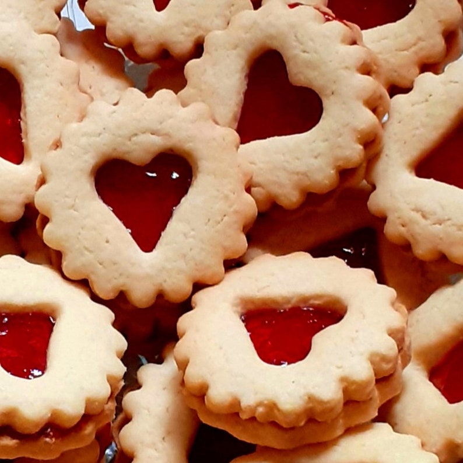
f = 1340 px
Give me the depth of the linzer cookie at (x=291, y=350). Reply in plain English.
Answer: The image puts the linzer cookie at (x=291, y=350) at a depth of 0.296 m.
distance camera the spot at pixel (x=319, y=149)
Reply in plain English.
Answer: The spot at pixel (x=319, y=149) appears at a camera distance of 0.322 m.
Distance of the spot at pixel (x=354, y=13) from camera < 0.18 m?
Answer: No.
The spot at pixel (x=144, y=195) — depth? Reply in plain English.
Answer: From the lens, the spot at pixel (x=144, y=195) is about 0.318 m away.
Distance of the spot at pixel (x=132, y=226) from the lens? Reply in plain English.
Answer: In camera coordinates, the spot at pixel (x=132, y=226) has a depth of 0.317 m.
